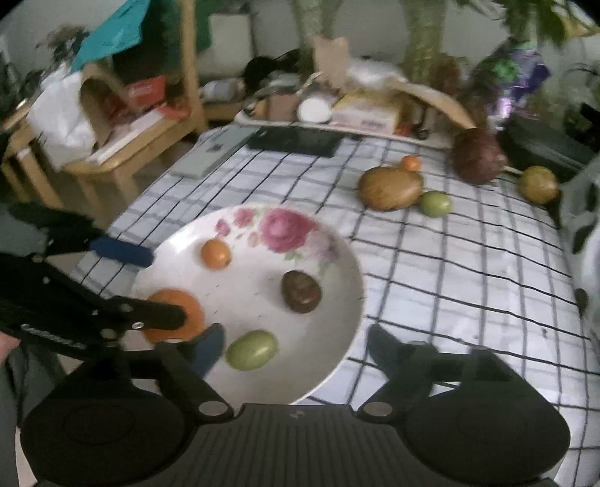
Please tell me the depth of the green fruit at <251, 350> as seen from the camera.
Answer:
I'd say 18.1 cm.
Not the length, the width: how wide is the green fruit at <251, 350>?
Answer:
About 2.6 cm, judging by the image.
